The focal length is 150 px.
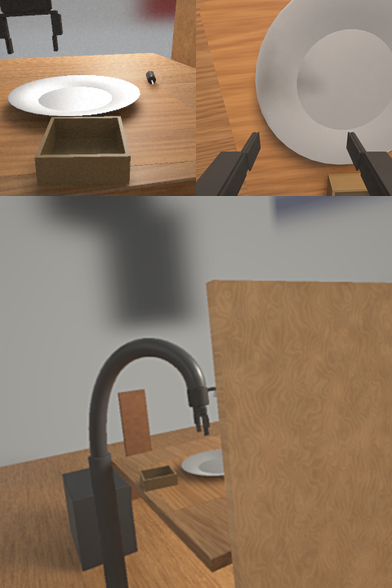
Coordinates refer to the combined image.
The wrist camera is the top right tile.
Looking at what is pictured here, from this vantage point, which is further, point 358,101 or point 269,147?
point 269,147

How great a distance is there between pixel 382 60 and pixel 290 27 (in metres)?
0.14

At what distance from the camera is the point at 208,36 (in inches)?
8.07

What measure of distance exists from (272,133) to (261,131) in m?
0.02

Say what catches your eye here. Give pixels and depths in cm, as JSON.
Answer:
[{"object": "plate", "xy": [346, 74], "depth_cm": 21.3}]

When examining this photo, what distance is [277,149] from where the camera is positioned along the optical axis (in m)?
0.26

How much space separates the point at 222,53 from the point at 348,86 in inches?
7.33

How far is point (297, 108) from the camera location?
22.6 cm

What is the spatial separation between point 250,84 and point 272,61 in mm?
51

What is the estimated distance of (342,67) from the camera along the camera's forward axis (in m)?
0.21

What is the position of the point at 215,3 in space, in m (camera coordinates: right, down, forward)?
(-0.100, -0.120, 0.194)

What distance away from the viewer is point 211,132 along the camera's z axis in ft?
0.81

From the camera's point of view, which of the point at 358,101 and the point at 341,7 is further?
the point at 358,101

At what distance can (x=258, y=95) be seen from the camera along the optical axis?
20.7cm

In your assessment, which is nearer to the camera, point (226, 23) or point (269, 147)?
point (226, 23)

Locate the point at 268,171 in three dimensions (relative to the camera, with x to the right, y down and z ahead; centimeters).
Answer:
(-4.5, 13.2, 26.8)

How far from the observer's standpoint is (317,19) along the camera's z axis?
0.19 metres

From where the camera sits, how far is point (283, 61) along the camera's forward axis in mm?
202
